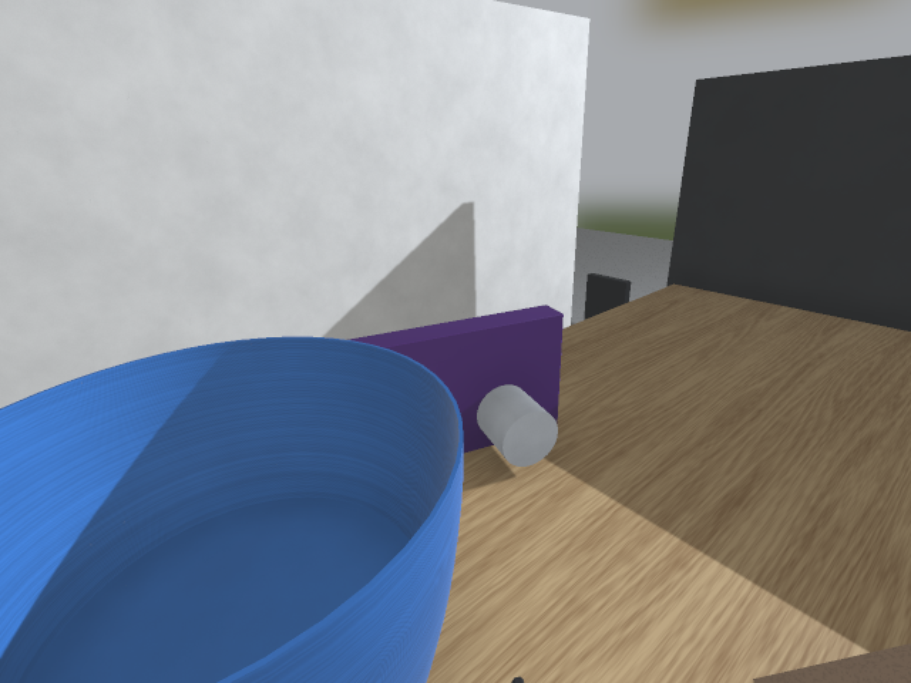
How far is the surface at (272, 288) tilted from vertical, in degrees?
0
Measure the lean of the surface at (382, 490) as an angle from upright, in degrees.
12
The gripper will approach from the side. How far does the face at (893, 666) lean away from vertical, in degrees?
52
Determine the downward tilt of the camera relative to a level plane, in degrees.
23
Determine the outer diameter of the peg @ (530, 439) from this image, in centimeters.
4.7
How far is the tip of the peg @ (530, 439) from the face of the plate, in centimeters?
4.5
